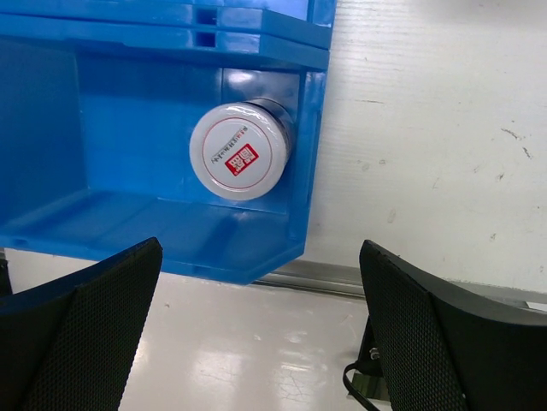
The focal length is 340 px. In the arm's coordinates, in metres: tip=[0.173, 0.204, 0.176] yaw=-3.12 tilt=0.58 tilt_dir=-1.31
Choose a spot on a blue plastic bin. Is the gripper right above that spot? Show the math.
Blue plastic bin: pixel (105, 98)
Spot straight below the gripper: (289, 183)
Gap right in the picture ≈ -0.176 m
Gap up in the picture ≈ 0.063 m
Picture right, in the arm's axes = (cos(yaw), sin(yaw)) = (cos(-3.12), sin(-3.12)) = (-1.000, -0.022)
Picture up, in the arm's axes = (-sin(yaw), cos(yaw)) = (0.022, -1.000)
Move = gap right * picture right + gap up * picture up = -0.176 * (-1.000, -0.022) + 0.063 * (0.022, -1.000) = (0.177, -0.059) m
Target = tip + move = (0.173, 0.204) + (0.177, -0.059) = (0.350, 0.145) m
Distance to move = sqrt(0.177^2 + (-0.059)^2) = 0.187 m
Lined up (within 0.02 m)? 0.187 >= 0.02, so no
